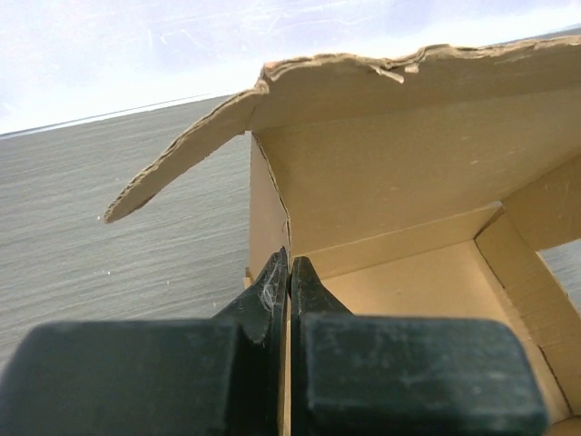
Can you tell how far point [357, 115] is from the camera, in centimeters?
14.5 cm
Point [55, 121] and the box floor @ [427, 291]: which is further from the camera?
Point [55, 121]
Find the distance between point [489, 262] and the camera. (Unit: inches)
14.4 in
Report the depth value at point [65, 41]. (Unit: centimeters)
40.4 cm
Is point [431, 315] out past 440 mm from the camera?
Nope
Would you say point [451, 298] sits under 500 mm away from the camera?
Yep
